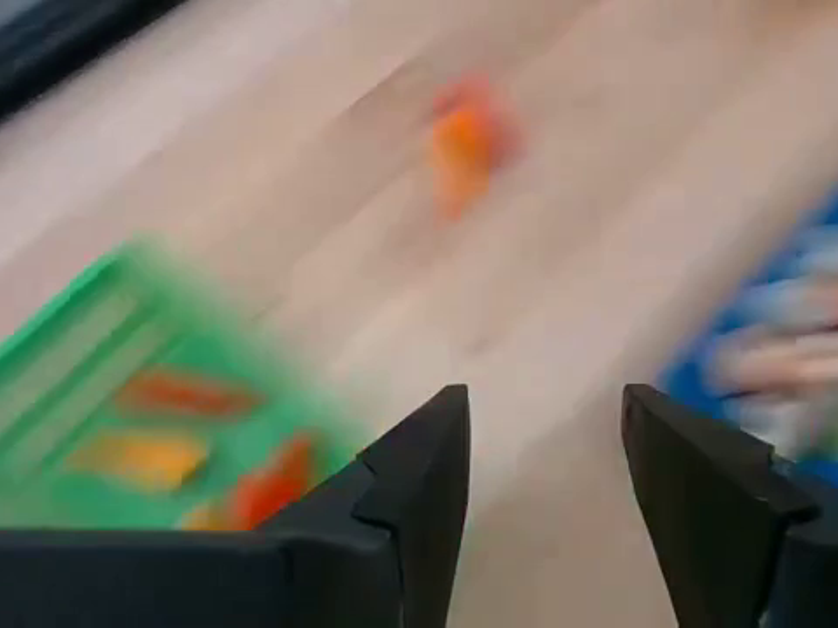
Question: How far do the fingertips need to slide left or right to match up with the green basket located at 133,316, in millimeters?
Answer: Roughly 150 mm left for the green basket located at 133,316.

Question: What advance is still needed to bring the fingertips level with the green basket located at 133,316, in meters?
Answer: 0.108 m from the fingertips.

